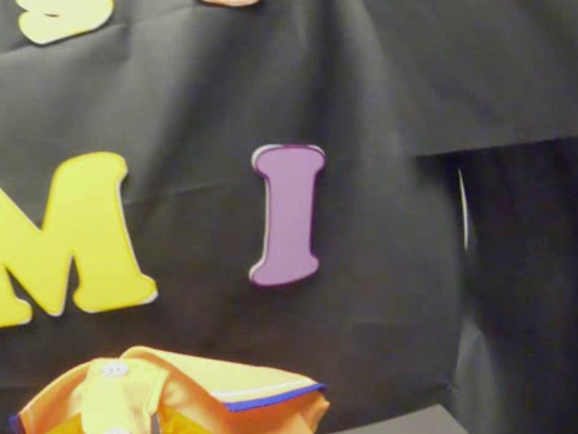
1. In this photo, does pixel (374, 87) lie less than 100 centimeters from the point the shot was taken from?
Yes.
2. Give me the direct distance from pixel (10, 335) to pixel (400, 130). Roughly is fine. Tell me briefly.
approx 87 centimeters
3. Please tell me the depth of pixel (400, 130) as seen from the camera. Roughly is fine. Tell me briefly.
73 centimeters or so.
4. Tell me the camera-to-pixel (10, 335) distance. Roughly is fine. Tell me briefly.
It's 56 centimeters away.
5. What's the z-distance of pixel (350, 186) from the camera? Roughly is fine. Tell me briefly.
Close to 75 centimeters.
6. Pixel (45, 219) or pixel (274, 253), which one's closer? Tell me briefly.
Pretty sure it's pixel (45, 219).
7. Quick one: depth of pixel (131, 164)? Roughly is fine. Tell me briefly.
Somewhere near 61 centimeters.
